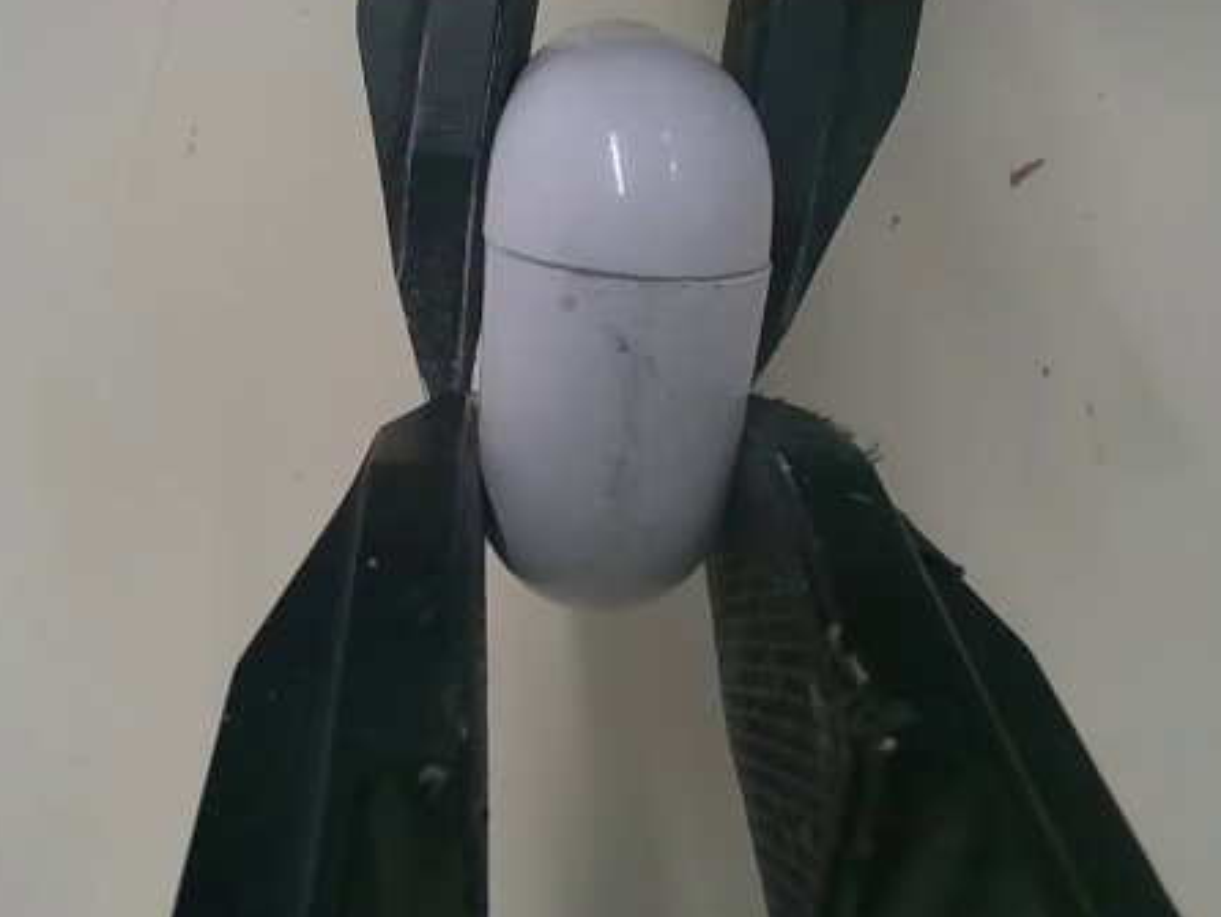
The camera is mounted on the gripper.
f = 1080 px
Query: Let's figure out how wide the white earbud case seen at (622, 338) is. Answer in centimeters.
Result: 2cm
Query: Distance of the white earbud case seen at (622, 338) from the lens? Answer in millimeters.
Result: 75mm
